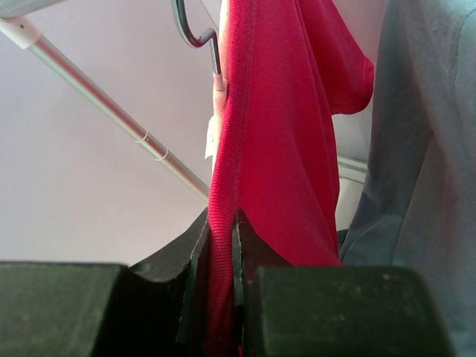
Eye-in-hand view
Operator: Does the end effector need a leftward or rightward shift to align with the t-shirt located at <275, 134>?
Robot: right
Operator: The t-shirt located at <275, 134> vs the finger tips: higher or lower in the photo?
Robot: higher
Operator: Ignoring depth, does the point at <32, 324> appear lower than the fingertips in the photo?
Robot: yes
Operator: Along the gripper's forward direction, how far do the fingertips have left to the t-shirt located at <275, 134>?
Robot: ~1.5 in
